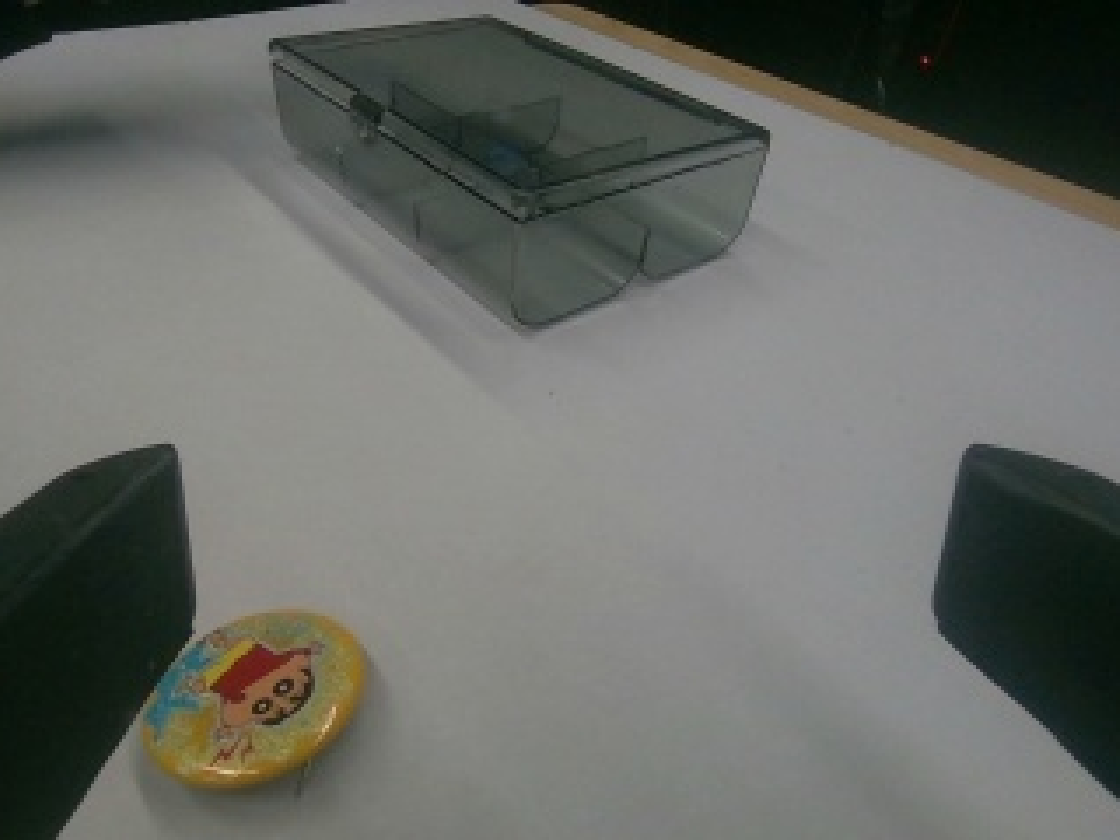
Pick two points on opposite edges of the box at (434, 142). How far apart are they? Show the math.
True span ≈ 20.2 cm
Endpoints: (274, 77), (711, 255)
Span in the image = √((711 − 274)² + (255 − 77)²) = 472 px
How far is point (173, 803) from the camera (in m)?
0.142
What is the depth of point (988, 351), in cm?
27.1
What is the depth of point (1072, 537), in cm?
7.3
